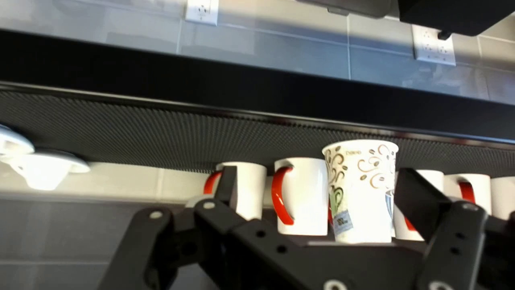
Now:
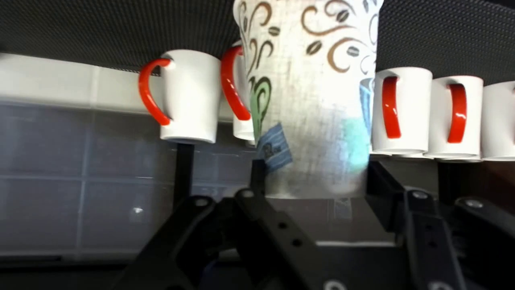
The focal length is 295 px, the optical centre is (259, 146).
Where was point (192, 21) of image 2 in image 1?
[249, 151]
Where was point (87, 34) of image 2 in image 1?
[166, 156]
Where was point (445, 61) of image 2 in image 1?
[452, 167]
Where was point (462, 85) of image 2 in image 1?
[468, 182]
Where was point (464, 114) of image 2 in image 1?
hidden
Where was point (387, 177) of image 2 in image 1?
on the gripper
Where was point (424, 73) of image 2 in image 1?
[435, 174]
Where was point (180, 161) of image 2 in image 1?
hidden
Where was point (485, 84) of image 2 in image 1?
[492, 177]
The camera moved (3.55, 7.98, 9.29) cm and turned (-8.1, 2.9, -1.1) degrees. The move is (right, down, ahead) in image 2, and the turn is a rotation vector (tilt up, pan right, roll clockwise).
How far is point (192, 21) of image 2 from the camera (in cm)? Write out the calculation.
In image 1: (249, 151)
Lens distortion: small
Corrected for the turn = (249, 151) rotated by (8.1, -2.9, 1.1) degrees = (234, 109)
Parallax in y = 109 − 21 = 88 px
Pixels from centre = 109 − 146 = -37 px
Depth = (focal length × move down − pixels from centre × move ahead) ÷ parallax = (295 × 7.98 − (-37) × 9.29) ÷ 88 = (2354.1 − (-343.73)) ÷ 88 = 2697.83 ÷ 88 = 30.7 cm
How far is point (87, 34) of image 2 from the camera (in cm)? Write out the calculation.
In image 1: (166, 156)
Lens distortion: small
Corrected for the turn = (166, 156) rotated by (8.1, -2.9, 1.1) degrees = (149, 112)
Parallax in y = 112 − 34 = 78 px
Pixels from centre = 112 − 146 = -34 px
Depth = (focal length × move down − pixels from centre × move ahead) ÷ parallax = (295 × 7.98 − (-34) × 9.29) ÷ 78 = (2354.1 − (-315.86)) ÷ 78 = 2669.96 ÷ 78 = 34.2 cm
